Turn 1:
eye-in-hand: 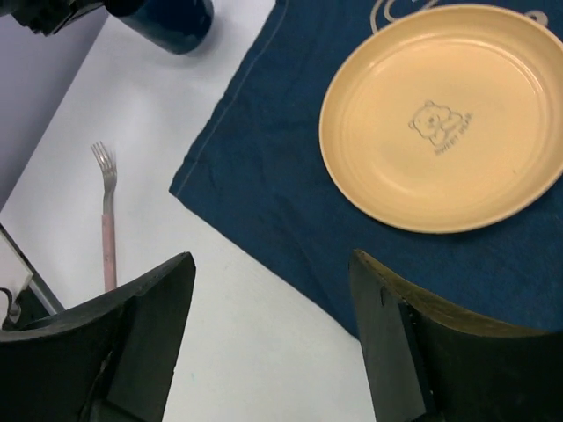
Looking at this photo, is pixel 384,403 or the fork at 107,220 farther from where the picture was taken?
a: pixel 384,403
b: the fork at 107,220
b
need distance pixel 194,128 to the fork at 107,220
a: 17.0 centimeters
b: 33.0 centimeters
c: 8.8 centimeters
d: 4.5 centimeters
a
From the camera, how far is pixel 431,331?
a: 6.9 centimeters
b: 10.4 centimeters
a
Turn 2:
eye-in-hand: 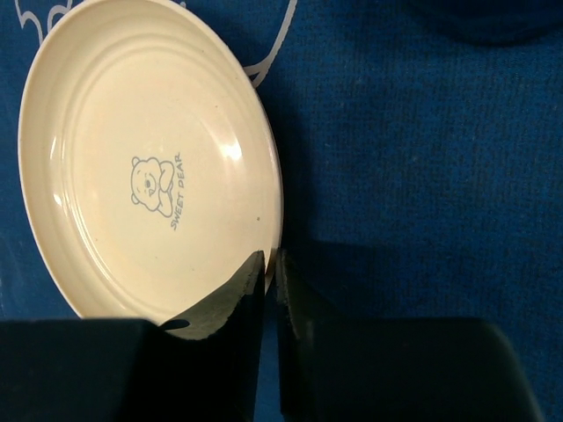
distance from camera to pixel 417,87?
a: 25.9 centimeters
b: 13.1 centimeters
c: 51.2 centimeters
b
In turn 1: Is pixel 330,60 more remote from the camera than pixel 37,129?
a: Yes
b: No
b
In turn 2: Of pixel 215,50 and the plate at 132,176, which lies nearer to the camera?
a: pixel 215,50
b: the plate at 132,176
a
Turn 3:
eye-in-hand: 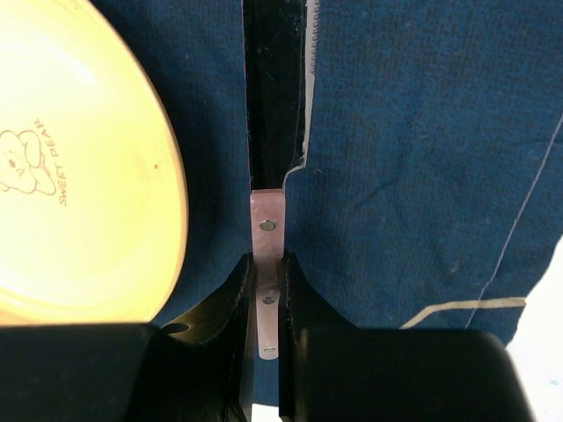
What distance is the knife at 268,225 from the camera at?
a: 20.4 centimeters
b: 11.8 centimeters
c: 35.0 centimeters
b
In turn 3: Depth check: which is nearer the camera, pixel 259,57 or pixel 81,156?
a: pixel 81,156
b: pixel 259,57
b
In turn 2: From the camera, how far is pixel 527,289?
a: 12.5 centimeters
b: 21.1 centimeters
a
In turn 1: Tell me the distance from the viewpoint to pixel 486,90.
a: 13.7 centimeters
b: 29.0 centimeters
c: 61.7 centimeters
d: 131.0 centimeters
b
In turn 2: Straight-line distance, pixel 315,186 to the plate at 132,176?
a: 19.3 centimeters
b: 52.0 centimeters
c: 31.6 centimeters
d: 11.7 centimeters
d
